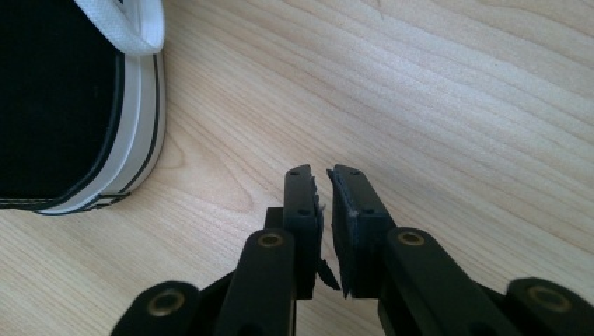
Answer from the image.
> Tell me how far into the scene point (x=111, y=95) sits, measured from the camera.
The depth is 102 mm.
> Let me know the depth of point (x=70, y=233).
The depth is 138 mm.
> Estimate depth: point (x=381, y=216).
The camera is 73 mm from point (x=381, y=216).
> Which is nearer to the camera, would you say: point (x=318, y=304) or point (x=297, y=220)?
Point (x=297, y=220) is closer to the camera.
> Compare the depth of point (x=136, y=147) and point (x=66, y=130); which is closer to the camera?
Point (x=66, y=130) is in front.
> How much is the distance from point (x=70, y=233) to point (x=318, y=304)?
Just about 116 mm.
> Kindly provide the distance between point (x=136, y=147) and point (x=297, y=220).
It's about 75 mm.
